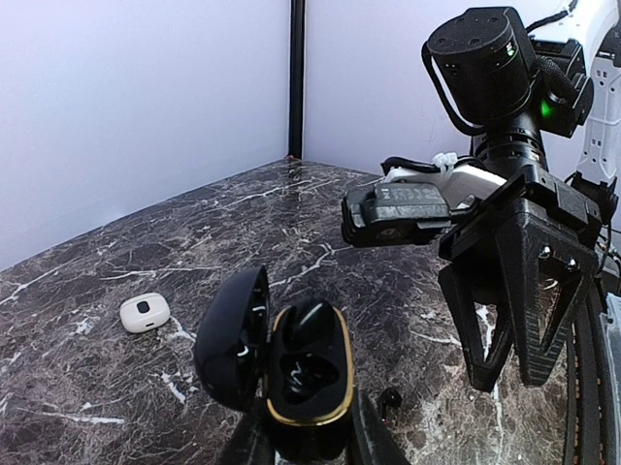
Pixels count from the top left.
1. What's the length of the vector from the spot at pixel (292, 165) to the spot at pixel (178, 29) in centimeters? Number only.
45
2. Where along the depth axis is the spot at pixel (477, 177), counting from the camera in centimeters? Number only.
16
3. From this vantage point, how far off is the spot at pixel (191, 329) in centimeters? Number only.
32
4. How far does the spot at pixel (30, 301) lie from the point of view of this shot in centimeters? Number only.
32
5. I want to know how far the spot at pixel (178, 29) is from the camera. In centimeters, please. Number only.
56
